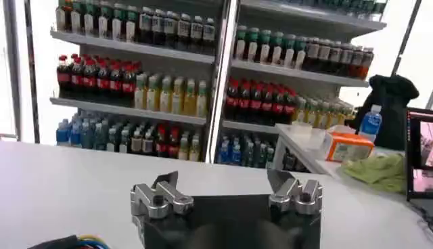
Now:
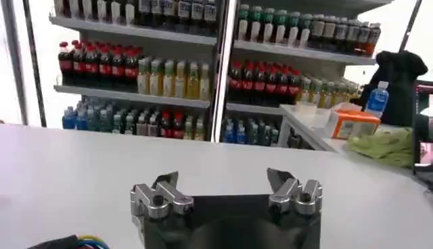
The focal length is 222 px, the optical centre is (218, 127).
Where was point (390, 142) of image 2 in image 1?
[384, 167]
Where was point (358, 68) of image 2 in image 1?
[353, 90]
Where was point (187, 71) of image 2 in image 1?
[184, 88]
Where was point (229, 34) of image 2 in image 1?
[226, 53]
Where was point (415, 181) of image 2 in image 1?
[409, 209]
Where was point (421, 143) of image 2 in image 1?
[414, 170]
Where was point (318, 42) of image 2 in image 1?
[314, 64]
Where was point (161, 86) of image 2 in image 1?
[158, 101]
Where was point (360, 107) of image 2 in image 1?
[354, 130]
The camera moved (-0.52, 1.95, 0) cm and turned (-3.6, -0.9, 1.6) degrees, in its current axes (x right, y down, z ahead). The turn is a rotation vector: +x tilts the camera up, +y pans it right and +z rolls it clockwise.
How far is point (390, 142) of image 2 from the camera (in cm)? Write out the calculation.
In image 1: (384, 167)
Lens distortion: small
With the camera's turn undone = (384, 167) rotated by (3.6, 0.9, -1.6) degrees = (389, 148)
Shift in y = 148 - 142 = 6 px, too small to triangulate
Estimated depth ≈ 63.8 cm
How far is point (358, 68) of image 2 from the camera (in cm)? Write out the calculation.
In image 1: (353, 90)
Lens distortion: small
With the camera's turn undone = (353, 90) rotated by (3.6, 0.9, -1.6) degrees = (358, 71)
Shift in y = 71 - 68 = 3 px, too small to triangulate
Estimated depth ≈ 147.7 cm
